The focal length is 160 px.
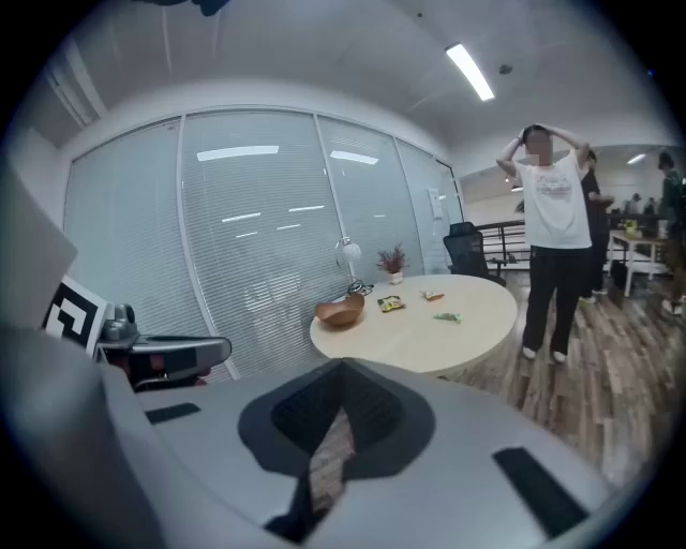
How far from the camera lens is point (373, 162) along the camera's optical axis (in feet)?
4.748

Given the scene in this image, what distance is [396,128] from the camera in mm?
1632

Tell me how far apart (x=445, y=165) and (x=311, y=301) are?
3464mm

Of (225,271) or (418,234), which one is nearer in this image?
(225,271)

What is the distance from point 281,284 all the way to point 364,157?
4.677ft

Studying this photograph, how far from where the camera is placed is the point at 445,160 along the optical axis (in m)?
2.382

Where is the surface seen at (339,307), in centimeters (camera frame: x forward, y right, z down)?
(80.2, -2.7, 15.8)

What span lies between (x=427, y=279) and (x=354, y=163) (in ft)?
3.909

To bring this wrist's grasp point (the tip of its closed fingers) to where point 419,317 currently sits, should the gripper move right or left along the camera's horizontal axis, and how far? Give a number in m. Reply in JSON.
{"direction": "right", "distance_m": 0.296}

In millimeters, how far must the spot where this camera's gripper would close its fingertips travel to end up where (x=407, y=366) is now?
348

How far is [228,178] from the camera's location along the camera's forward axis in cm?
81.2

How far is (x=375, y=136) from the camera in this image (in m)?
1.475

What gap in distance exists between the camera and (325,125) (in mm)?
1145

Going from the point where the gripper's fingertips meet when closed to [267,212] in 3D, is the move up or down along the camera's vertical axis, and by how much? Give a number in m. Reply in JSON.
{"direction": "up", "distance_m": 0.465}

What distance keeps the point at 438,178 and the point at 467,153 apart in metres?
1.164

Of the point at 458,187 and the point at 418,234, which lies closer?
the point at 418,234

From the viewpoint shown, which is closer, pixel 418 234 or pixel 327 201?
pixel 327 201

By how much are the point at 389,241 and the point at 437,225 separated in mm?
1161

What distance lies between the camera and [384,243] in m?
1.516

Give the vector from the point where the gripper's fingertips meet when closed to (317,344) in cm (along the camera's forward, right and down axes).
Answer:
(47.4, -9.4, 20.8)

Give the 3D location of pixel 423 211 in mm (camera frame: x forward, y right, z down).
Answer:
(1925, 1042, -841)

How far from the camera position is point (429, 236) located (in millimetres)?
1985

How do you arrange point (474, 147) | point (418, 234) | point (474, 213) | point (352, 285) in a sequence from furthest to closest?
point (474, 213)
point (474, 147)
point (418, 234)
point (352, 285)

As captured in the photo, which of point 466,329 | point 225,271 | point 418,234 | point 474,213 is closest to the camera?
point 466,329

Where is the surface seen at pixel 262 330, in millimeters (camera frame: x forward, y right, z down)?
(969, -542, 363)

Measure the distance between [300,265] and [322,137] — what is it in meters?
1.117

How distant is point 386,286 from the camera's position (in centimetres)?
112.3
